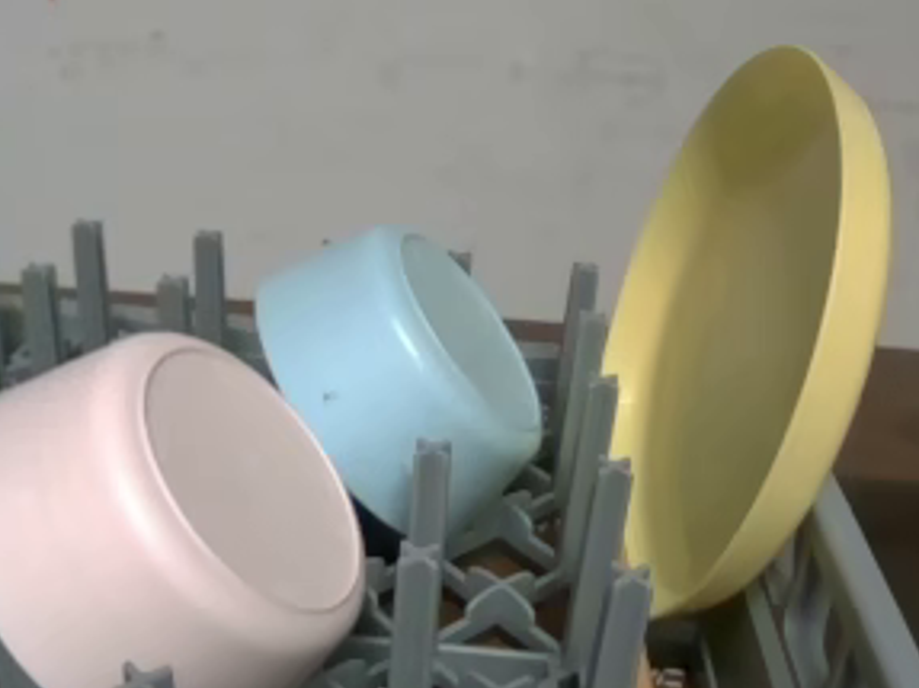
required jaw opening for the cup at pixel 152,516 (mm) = 104
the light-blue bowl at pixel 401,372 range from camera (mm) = 334
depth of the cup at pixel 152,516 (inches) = 9.5
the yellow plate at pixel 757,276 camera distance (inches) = 13.9
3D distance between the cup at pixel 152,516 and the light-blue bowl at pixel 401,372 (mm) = 115
